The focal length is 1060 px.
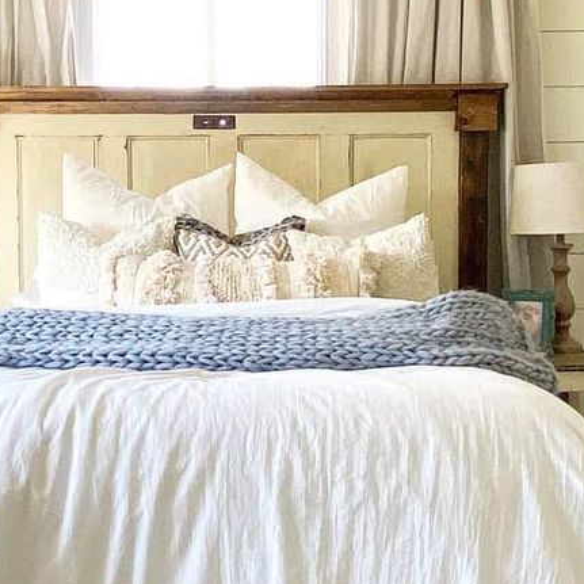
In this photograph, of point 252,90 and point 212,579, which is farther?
point 252,90

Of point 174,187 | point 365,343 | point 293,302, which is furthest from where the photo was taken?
point 174,187

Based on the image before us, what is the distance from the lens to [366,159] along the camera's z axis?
3.59 metres

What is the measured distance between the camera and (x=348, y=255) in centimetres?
295

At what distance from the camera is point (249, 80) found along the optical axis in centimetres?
378

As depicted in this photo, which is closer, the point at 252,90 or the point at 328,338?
the point at 328,338

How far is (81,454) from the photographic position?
1.64 metres

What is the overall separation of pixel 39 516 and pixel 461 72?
2466 millimetres

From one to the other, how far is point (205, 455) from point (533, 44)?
8.13 feet

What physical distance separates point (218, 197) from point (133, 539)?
6.15ft

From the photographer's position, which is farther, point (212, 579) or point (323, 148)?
point (323, 148)

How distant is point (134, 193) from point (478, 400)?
189 cm

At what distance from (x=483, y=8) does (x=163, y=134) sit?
1170 mm

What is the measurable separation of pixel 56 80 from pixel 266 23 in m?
0.78

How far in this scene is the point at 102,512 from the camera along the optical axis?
5.35ft

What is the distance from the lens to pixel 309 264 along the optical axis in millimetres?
2874

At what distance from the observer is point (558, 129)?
3.76m

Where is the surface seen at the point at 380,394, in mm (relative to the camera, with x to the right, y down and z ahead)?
(145, 170, 1766)

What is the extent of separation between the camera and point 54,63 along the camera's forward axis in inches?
140

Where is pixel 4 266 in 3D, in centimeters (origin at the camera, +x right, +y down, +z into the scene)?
(-96, -9, 350)

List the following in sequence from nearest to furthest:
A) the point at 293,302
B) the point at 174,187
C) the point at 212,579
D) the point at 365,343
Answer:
the point at 212,579 → the point at 365,343 → the point at 293,302 → the point at 174,187

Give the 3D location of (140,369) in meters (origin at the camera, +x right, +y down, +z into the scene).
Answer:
(-0.28, 0.14, 1.96)

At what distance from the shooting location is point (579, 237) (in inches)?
149
